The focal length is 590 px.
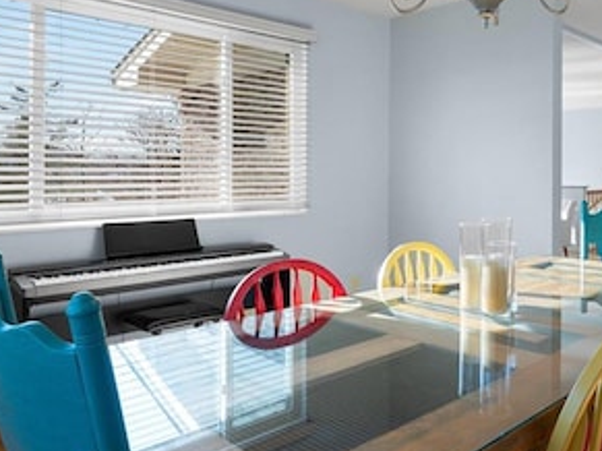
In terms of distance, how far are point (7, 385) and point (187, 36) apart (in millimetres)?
2839

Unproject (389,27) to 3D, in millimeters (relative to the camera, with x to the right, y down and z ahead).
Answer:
(676, -1488, 4281)

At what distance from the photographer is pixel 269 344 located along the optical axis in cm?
157

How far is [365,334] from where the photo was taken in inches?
61.5

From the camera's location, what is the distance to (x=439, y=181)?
404 centimetres

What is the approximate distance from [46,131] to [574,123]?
556cm

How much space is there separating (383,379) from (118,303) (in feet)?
6.54

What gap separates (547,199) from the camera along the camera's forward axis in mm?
3489

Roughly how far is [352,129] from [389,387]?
314cm

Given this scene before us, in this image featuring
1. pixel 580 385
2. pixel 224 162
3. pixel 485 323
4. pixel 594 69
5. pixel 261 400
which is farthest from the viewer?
pixel 594 69

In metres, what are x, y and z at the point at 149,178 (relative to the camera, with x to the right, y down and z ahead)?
(-0.76, -0.26, 3.38)

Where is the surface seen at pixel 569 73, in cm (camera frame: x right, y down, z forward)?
(288, -163, 576)

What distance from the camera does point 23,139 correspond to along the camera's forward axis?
9.93 ft

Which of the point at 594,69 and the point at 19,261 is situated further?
the point at 594,69

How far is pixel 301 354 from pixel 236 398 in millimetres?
274

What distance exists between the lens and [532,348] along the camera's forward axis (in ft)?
4.40

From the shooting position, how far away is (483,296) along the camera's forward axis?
168 cm

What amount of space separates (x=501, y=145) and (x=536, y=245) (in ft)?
2.28

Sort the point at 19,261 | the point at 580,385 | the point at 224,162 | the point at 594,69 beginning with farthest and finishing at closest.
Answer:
the point at 594,69 > the point at 224,162 > the point at 19,261 > the point at 580,385

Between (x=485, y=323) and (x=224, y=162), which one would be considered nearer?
(x=485, y=323)

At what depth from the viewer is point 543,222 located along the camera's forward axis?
11.6 feet

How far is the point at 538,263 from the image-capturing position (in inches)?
97.0

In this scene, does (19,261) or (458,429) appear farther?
(19,261)
